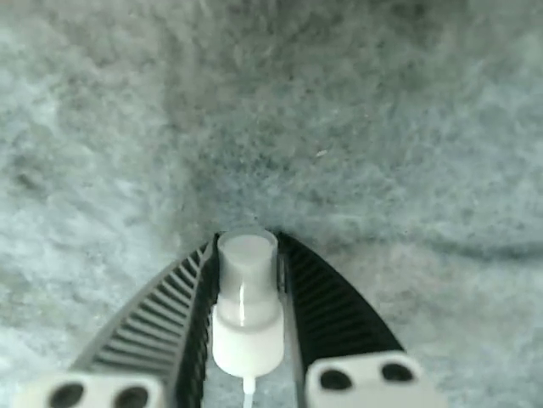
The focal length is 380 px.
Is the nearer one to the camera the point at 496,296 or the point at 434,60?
the point at 434,60

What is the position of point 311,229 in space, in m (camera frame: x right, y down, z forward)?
(0.013, 0.008, 0.119)

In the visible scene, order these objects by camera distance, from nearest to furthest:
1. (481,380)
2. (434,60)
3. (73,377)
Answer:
(73,377) → (434,60) → (481,380)

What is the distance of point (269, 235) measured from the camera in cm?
11.7

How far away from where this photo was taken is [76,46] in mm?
95

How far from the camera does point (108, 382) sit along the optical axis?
0.073 metres

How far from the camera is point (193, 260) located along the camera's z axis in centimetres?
11.3

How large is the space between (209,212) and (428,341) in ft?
0.305

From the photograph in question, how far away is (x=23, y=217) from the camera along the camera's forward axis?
0.390ft

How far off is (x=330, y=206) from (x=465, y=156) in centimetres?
3.9

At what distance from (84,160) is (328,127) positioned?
6.9 cm

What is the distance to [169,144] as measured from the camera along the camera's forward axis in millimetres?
106

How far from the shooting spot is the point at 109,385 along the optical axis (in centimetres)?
7.2

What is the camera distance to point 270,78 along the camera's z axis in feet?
0.318

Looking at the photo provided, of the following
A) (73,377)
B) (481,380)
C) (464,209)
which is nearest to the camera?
(73,377)

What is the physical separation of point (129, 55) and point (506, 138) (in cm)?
10.1

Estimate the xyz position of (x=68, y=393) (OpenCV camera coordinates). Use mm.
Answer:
(-38, 35, 71)

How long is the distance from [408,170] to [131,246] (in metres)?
0.088

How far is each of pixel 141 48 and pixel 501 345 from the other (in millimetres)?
155

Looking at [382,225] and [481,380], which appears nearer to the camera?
[382,225]

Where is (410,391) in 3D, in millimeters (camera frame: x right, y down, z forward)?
(26, 34, 70)

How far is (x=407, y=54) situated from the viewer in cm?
9.4
